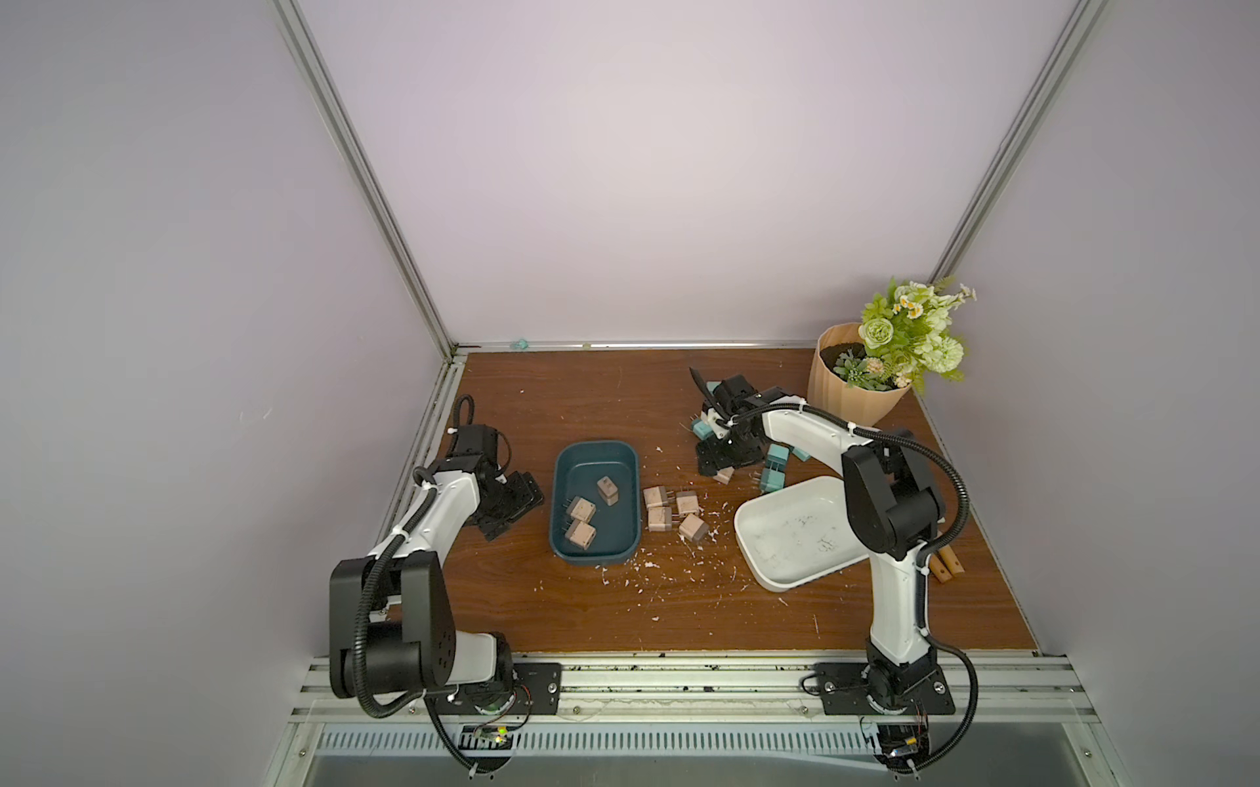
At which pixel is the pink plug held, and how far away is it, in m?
(581, 507), 0.916 m
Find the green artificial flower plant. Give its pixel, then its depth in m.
(903, 332), 0.871 m
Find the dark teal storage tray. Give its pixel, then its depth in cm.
(579, 466), 99.5 cm
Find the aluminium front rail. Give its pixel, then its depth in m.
(1014, 690), 0.757 m
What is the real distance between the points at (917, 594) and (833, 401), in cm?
44.9
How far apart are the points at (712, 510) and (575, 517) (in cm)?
26.8
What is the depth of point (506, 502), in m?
0.773
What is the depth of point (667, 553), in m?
0.892
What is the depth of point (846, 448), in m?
0.574
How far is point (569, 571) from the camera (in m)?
0.873
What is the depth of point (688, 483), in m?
0.981
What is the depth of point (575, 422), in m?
1.092
